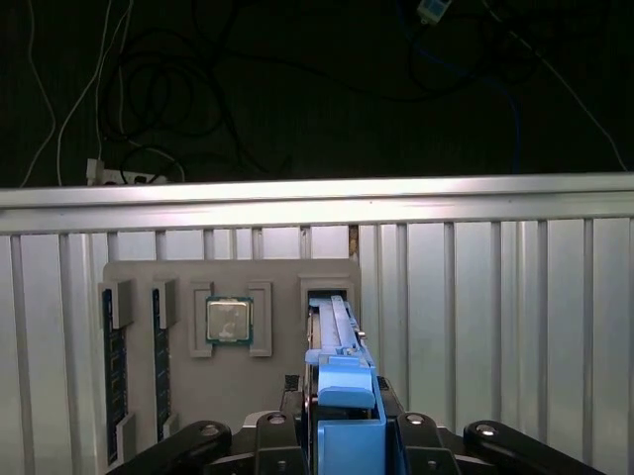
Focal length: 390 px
**To pick up the processor chip, how wide is it across in cm? Leave out the unit.**
3.4

**Find the depth of the processor chip. Answer in cm. Leave out the unit.**
30.5

